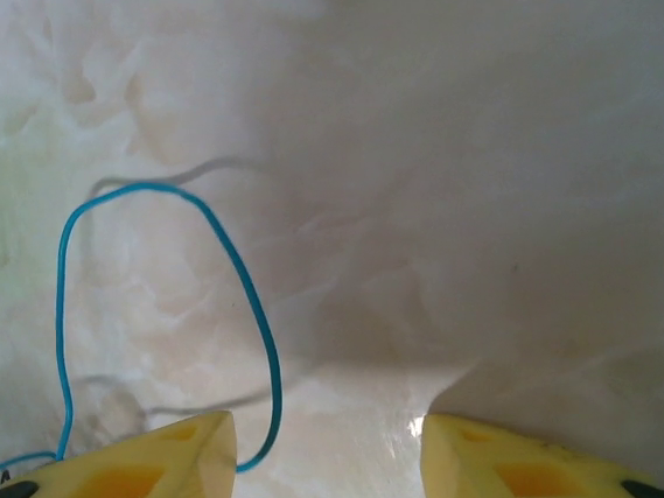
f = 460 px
Between point column 74, row 308 and point column 504, row 288, which is nearer the lens? Use a full sentence. Answer: In the comparison between point column 504, row 288 and point column 74, row 308, the closer to the camera is point column 504, row 288.
From the camera, how far is point column 162, row 49? Use a full sentence. Answer: Point column 162, row 49 is at a depth of 4.0in.
For point column 246, row 350 and point column 135, row 341, whose distance to the camera is larger? Use a full sentence. Answer: Of the pair point column 246, row 350 and point column 135, row 341, the one farther out is point column 135, row 341.
